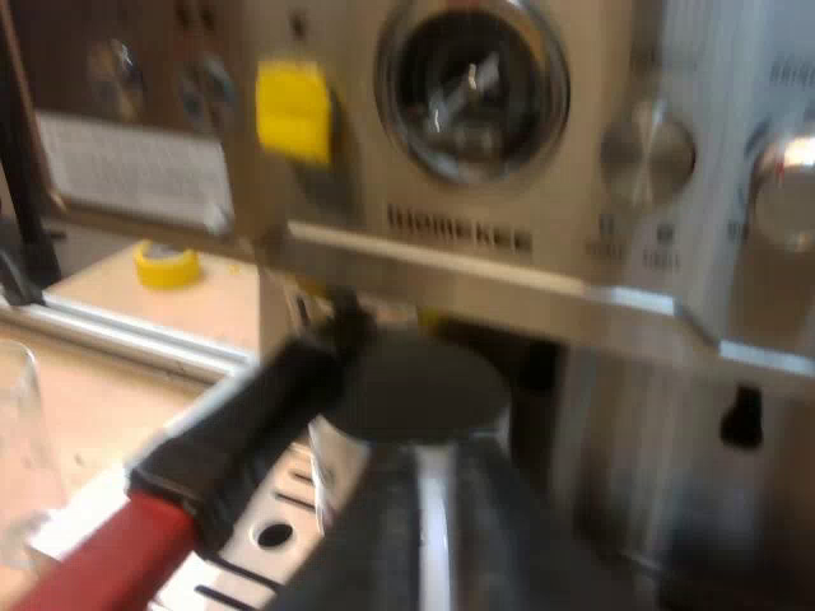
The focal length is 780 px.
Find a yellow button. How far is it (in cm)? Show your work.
Position in the image: (293, 94)
Endpoints: (294, 61), (294, 159)
Span in pixels = 159 - 61 = 98 px
Physical span ≈ 2.5 cm
Distance from the camera = focal length * physical span / span in pixels = 780 * 2.5 / 98 = 19.9 cm
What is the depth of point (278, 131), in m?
0.207
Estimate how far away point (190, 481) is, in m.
0.195
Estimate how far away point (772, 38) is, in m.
0.155
